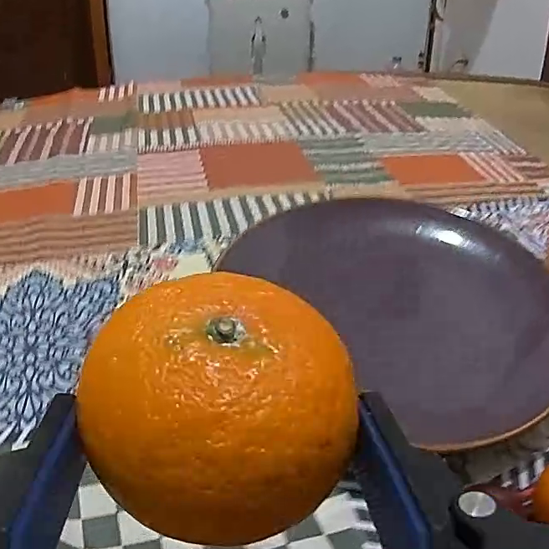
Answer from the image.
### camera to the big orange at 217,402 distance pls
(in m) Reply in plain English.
I'd estimate 0.091 m.

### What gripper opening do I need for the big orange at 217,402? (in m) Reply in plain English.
Somewhere near 0.057 m.

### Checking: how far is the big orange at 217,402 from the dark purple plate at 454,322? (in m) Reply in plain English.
approx 0.204 m

